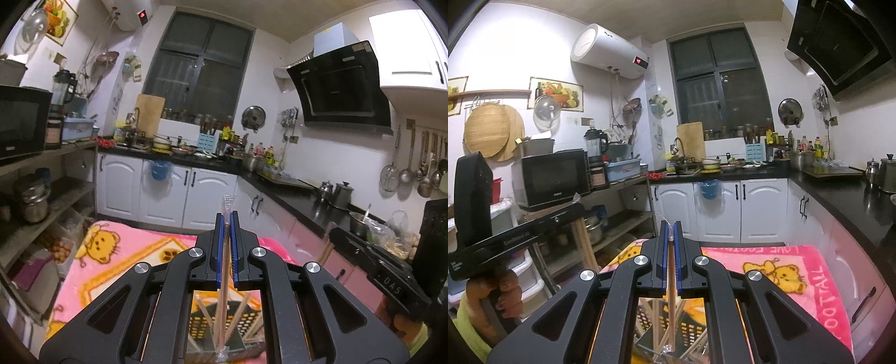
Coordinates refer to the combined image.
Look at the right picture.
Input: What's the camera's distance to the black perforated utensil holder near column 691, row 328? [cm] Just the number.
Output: 21.4
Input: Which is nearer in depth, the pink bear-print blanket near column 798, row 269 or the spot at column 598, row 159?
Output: pink bear-print blanket near column 798, row 269
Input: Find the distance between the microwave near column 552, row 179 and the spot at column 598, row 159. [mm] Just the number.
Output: 432
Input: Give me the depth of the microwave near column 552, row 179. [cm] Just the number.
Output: 75.3
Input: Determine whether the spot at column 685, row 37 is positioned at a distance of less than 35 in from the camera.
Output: no
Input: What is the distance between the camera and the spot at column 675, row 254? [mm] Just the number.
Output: 85
